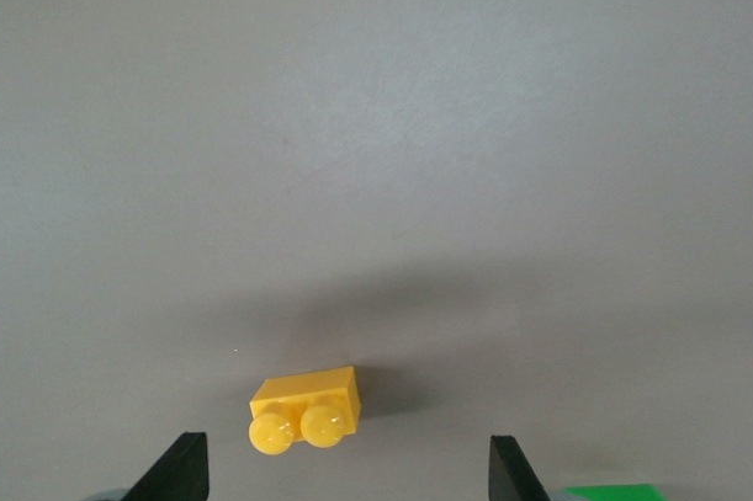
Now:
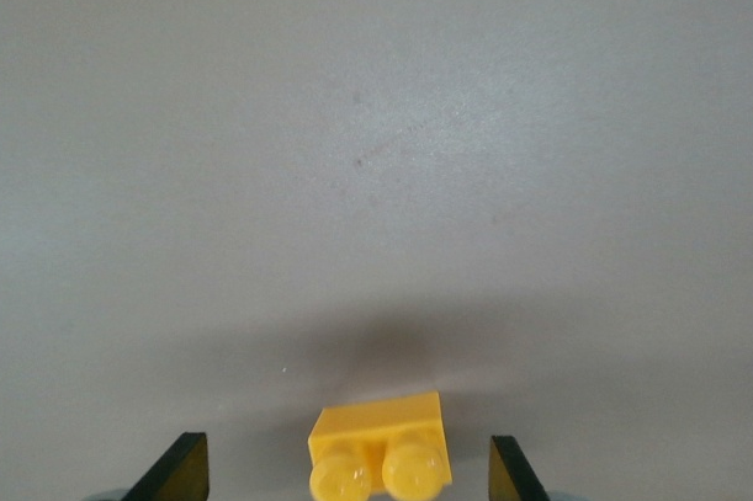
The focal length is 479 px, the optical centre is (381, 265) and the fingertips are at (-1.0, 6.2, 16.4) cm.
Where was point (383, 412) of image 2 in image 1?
[308, 382]
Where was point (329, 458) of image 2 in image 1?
[263, 415]
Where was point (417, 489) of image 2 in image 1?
[323, 437]
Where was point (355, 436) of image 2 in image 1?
[283, 400]
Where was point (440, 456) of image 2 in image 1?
[344, 414]
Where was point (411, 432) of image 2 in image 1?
[323, 397]
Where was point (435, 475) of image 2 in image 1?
[338, 428]
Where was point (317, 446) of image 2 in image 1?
[256, 406]
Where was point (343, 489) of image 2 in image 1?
[272, 437]
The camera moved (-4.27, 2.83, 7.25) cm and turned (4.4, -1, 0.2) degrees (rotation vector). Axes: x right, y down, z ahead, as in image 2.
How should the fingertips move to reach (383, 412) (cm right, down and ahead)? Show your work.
In image 1: (308, 382)
Lens distortion: small
Corrected for the turn = (308, 382) rotated by (-4.4, 1, -0.2) degrees = (315, 422)
Parallax in x = 315 - 383 = -68 px
Pixels from centre = 315 - 381 = -66 px
Depth = (focal length × move right - pixels from centre × move ahead) / parallax = (479 × (-4.27) - (-66) × 7.25) / (-68) = (-2045.33 - (-478.5)) / (-68) = -1566.83 / (-68) = 23.0 cm
Right of the camera = (x - centre x) × depth / focal length = (383 - 381) × 23.0 / 479 = 0.1 cm
Down from the camera = (y - centre y) × depth / focal length = (412 - 265) × 23.0 / 479 = 7.1 cm
From the fingertips = (right, down, depth) - fingertips = (0.1, 7.1, 23.0) - (-1.0, 6.2, 16.4) = (1.1, 0.9, 6.6) cm
Between the fingers? no
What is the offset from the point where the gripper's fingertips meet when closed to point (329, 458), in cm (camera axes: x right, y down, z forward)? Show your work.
In image 1: (263, 415)
Lens distortion: small
Corrected for the turn = (263, 415) rotated by (-4.4, 1, -0.2) degrees = (269, 456)
Parallax in x = 269 - 329 = -60 px
Pixels from centre = 269 - 381 = -112 px
Depth = (focal length × move right - pixels from centre × move ahead) / parallax = (479 × (-4.27) - (-112) × 7.25) / (-60) = (-2045.33 - (-812)) / (-60) = -1233.33 / (-60) = 20.6 cm
Right of the camera = (x - centre x) × depth / focal length = (329 - 381) × 20.6 / 479 = -2.2 cm
Down from the camera = (y - centre y) × depth / focal length = (458 - 265) × 20.6 / 479 = 8.3 cm
From the fingertips = (right, down, depth) - fingertips = (-2.2, 8.3, 20.6) - (-1.0, 6.2, 16.4) = (-1.2, 2.1, 4.2) cm
Between the fingers? no
